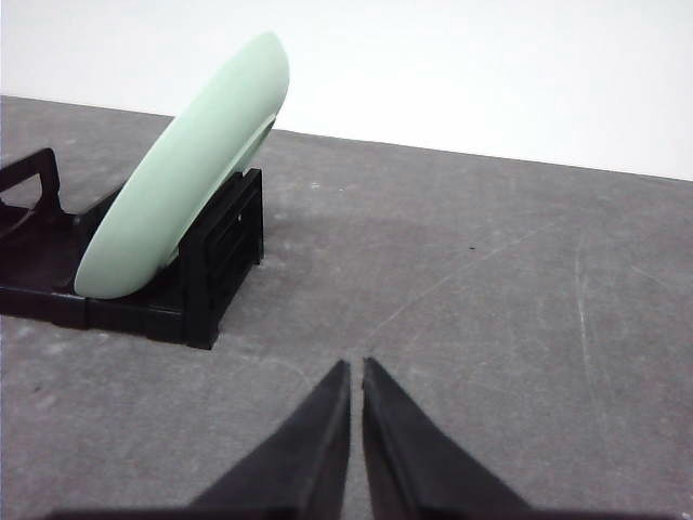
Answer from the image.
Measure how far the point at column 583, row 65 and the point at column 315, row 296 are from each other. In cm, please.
approximately 50.2 centimetres

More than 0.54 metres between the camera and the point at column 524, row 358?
no

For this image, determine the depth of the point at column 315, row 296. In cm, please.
approximately 37.1 centimetres

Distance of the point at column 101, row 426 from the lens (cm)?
approximately 25.5 centimetres

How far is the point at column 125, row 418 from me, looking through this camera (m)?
approximately 0.260 metres

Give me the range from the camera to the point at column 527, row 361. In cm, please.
approximately 32.8 centimetres

